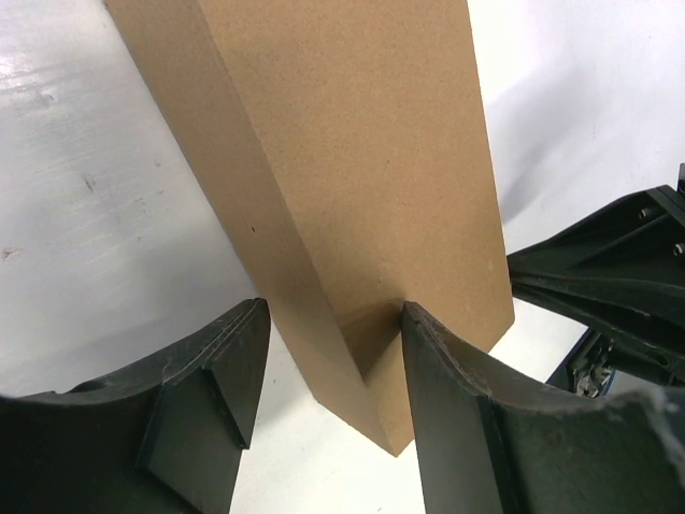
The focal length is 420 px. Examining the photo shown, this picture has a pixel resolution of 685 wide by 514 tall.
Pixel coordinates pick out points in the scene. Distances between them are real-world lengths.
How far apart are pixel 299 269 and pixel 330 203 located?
0.075 ft

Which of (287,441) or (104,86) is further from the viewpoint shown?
(287,441)

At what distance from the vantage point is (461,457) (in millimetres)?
66

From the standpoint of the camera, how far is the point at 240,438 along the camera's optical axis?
11.0 centimetres

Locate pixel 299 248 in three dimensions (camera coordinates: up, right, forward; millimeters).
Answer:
(3, -13, 122)

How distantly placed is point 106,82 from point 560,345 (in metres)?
0.418

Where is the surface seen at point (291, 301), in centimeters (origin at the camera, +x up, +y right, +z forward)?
(-1.5, -1.8, 14.9)

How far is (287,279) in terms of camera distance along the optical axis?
0.460 feet

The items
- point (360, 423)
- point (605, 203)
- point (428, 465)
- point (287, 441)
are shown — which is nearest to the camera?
point (428, 465)

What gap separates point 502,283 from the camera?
191 mm

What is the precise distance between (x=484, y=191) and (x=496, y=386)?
0.110 m

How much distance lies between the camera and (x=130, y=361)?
14.4 cm

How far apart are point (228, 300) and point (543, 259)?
157 mm

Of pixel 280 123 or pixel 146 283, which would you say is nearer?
pixel 280 123

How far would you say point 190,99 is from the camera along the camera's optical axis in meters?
0.116

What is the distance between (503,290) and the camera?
192 mm

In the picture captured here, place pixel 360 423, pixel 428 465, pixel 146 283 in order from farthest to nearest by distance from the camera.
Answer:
pixel 360 423, pixel 146 283, pixel 428 465

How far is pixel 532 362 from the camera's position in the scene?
36.5 cm

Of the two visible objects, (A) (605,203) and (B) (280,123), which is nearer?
(B) (280,123)

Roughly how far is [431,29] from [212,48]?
73 mm

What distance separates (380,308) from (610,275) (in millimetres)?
118

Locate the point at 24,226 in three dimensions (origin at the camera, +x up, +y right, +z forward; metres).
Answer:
(0.009, -0.090, 0.118)

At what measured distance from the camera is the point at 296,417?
0.654 ft
